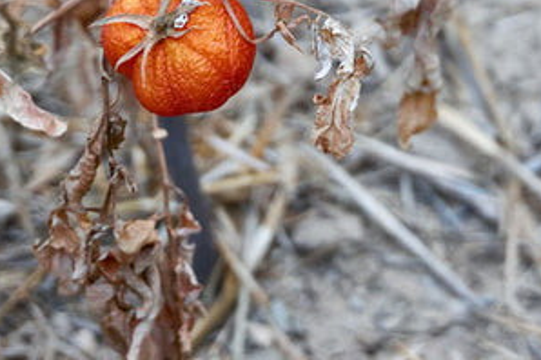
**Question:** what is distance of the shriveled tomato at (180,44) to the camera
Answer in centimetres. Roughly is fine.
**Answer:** Approx. 43 centimetres

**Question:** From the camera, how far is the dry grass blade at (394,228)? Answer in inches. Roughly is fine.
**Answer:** Approx. 26 inches

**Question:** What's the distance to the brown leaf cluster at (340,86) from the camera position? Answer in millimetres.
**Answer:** Approx. 445 millimetres

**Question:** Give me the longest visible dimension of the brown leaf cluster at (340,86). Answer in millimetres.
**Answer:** Approx. 44 millimetres

